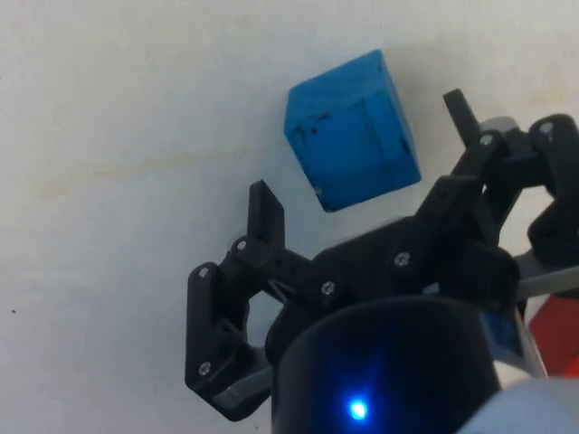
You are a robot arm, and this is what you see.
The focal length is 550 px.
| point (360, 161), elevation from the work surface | 5.3 centimeters |
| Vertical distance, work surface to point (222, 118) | 0.0 centimeters |
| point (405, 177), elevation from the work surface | 5.3 centimeters |
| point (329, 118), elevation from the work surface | 5.1 centimeters |
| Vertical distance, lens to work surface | 27.4 centimeters |
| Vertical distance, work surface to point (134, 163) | 0.0 centimeters |
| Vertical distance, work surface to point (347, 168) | 5.2 centimeters |
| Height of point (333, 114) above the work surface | 5.1 centimeters |
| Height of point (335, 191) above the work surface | 5.2 centimeters |
